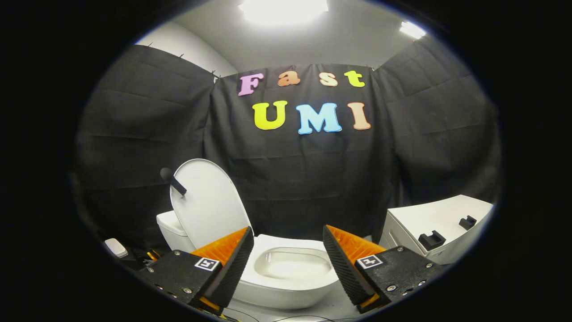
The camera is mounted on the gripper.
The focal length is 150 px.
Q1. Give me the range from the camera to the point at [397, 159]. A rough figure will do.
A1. 105 cm

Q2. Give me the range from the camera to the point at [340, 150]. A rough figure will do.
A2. 114 cm

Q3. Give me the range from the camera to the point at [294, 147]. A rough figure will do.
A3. 117 cm

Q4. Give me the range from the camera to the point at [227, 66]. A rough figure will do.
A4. 180 cm

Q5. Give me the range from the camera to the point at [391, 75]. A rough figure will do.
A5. 99 cm

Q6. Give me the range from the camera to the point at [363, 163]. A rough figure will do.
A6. 113 cm

